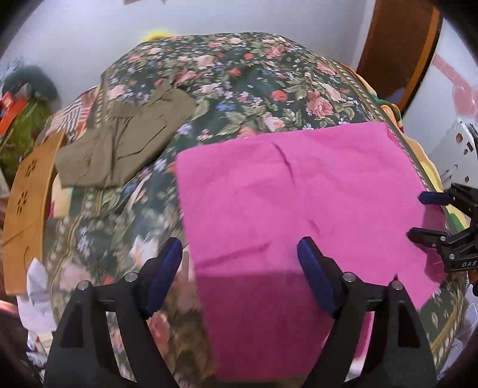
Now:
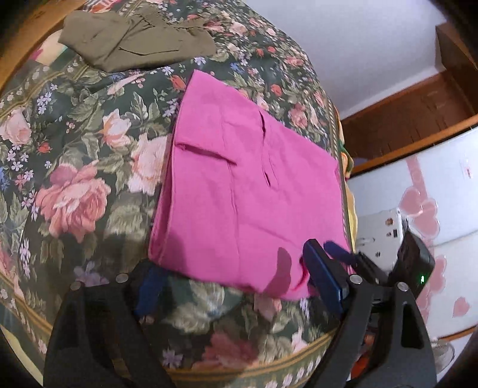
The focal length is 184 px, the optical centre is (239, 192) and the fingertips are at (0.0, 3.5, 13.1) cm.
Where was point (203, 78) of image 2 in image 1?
[191, 158]
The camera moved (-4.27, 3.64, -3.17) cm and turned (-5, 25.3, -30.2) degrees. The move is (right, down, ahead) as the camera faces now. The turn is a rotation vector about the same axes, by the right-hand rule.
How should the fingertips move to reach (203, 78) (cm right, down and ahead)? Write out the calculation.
In image 1: (191, 158)
Lens distortion: large, but it has little effect on this depth
With the camera's turn undone = (191, 158) rotated by (5, -25.3, 30.2) degrees = (125, 83)
Disparity in x = 125 − 203 = -78 px
Pixels from centre = 125 − 239 = -114 px
Depth = (focal length × move right − pixels from centre × move ahead) ÷ disparity = (184 × (-4.27) − (-114) × (-3.17)) ÷ (-78) = (-785.68 − 361.38) ÷ (-78) = -1147.06 ÷ (-78) = 14.7 cm
Right of the camera ≈ -3.5 cm
Down from the camera ≈ -10.8 cm
Offset = (right, down, depth) − fingertips = (-3.5, -10.8, 14.7) − (0.0, 3.5, 13.1) = (-3.5, -14.3, 1.6) cm
Between the fingers? no
